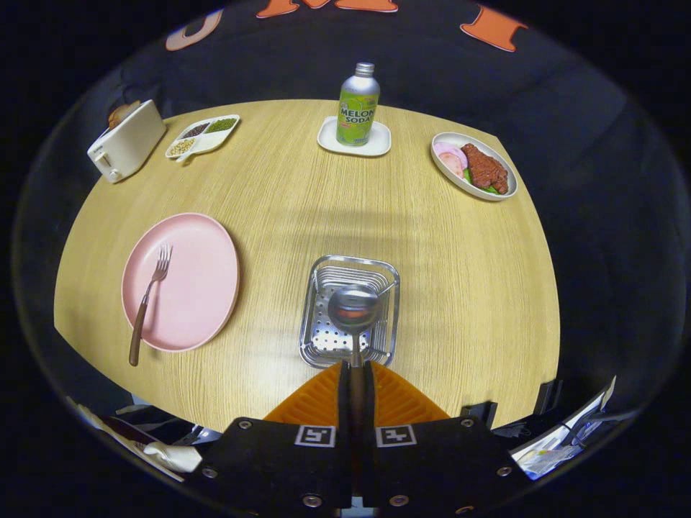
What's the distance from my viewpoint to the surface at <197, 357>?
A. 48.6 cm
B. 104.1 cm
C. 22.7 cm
C
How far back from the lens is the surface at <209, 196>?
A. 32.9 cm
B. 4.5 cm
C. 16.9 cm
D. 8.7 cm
A
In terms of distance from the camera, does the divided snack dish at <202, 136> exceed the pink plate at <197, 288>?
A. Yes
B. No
A
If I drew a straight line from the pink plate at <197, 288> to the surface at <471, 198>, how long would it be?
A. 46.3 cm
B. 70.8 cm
A
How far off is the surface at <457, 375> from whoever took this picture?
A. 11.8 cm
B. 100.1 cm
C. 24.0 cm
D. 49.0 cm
C
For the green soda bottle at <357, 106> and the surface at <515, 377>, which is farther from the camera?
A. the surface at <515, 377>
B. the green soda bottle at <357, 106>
B
